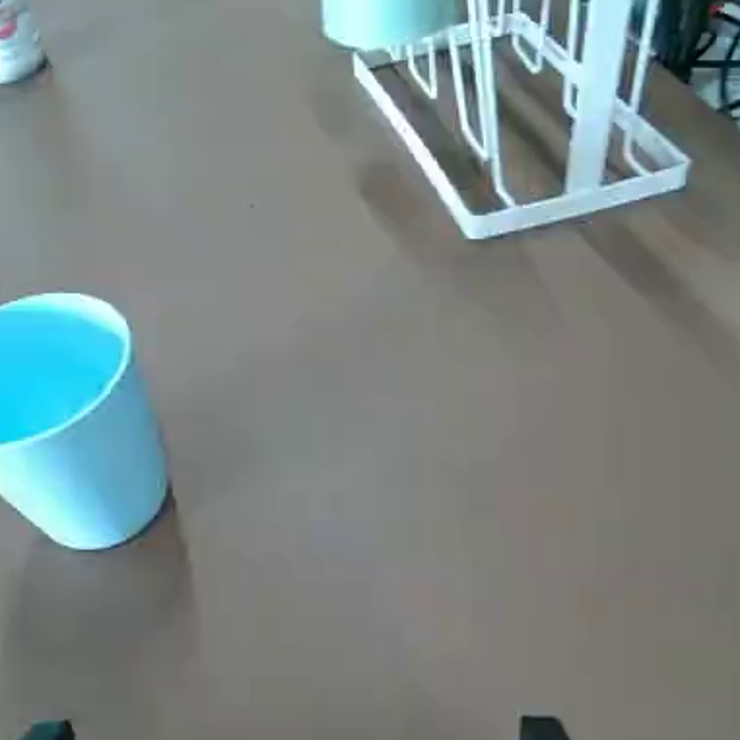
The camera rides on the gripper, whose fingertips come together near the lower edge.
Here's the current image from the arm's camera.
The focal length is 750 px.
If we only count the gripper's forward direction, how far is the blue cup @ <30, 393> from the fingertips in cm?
about 16.1 centimetres
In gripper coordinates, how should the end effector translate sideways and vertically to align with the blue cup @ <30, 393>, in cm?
left: 12.2 centimetres / up: 6.4 centimetres
